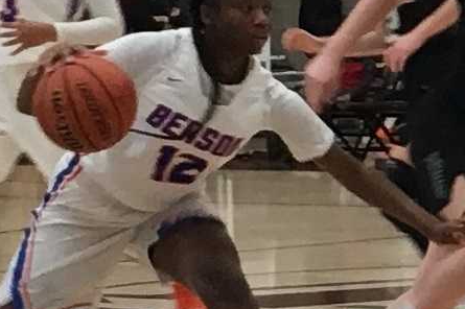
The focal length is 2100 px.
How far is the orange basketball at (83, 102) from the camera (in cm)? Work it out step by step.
Edge pixels: (31, 102), (136, 102)
Physical size: about 27.5 cm
Size in pixels = 136 - 31 = 105 px
Distance = focal length * physical size / size in pixels = 2100 * 27.5 / 105 = 550.0 cm
